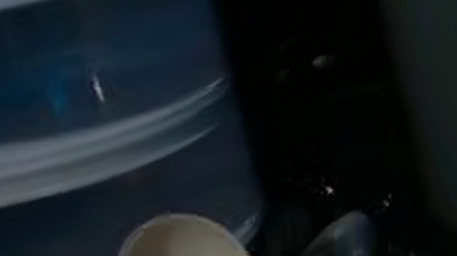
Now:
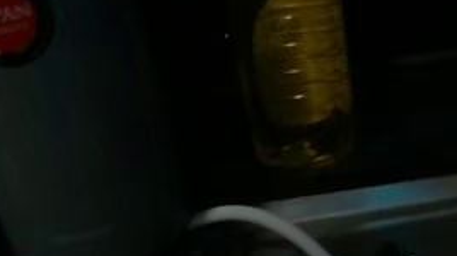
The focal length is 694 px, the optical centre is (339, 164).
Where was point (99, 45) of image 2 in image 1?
out of view
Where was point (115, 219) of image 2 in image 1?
out of view
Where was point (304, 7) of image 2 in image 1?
out of view
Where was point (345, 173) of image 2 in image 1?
out of view
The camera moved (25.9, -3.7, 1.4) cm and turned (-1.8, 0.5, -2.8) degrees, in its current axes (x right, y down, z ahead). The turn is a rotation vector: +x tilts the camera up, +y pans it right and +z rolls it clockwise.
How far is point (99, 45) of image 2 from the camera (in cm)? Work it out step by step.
In image 1: out of view, so can't triangulate
Depth: about 36.3 cm
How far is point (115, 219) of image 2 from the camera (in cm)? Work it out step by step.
In image 1: out of view, so can't triangulate
Depth: about 39.5 cm
